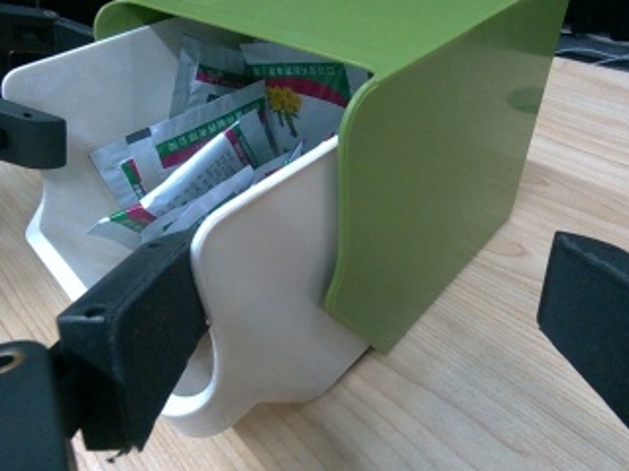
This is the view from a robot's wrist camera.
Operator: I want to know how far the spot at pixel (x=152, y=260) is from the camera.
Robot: 3.0 inches
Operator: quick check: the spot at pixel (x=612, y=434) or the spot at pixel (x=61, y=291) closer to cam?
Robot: The spot at pixel (x=612, y=434)
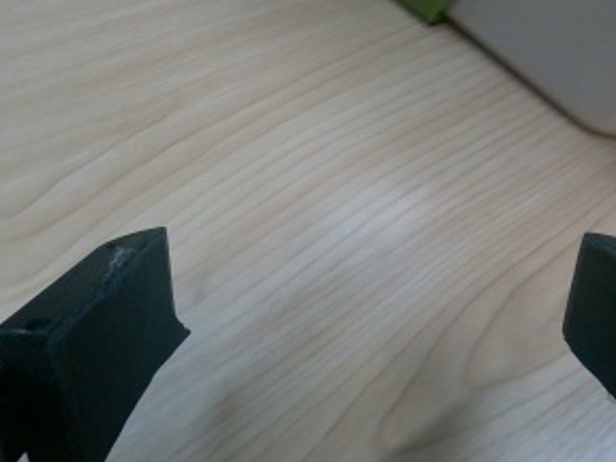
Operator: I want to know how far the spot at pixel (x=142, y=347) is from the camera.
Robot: 3.0 inches
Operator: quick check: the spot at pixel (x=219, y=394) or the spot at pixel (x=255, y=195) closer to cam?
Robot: The spot at pixel (x=219, y=394)
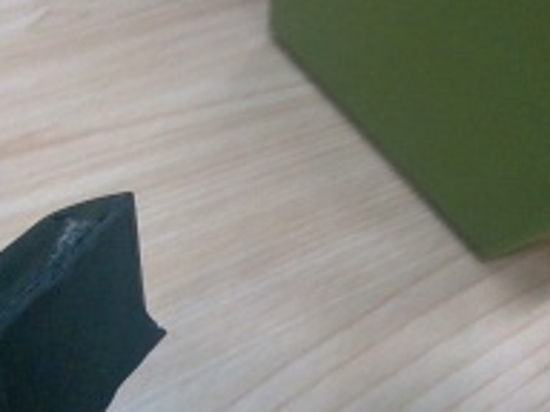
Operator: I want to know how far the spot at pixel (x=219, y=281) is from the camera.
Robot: 6.5 inches
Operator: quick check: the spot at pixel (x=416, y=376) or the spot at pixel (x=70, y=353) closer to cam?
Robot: The spot at pixel (x=70, y=353)
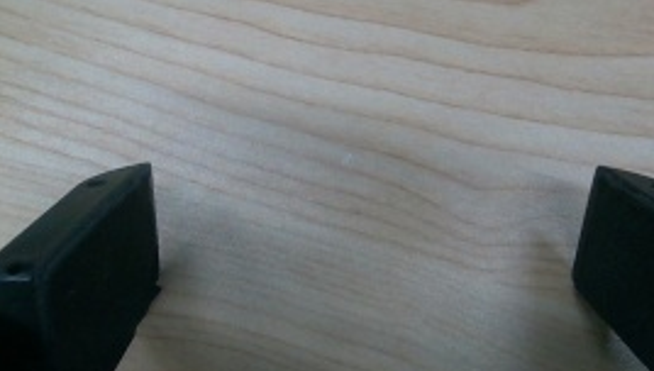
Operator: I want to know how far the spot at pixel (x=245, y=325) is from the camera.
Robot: 3.9 inches
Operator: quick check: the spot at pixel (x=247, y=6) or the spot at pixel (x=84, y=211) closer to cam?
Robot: The spot at pixel (x=84, y=211)
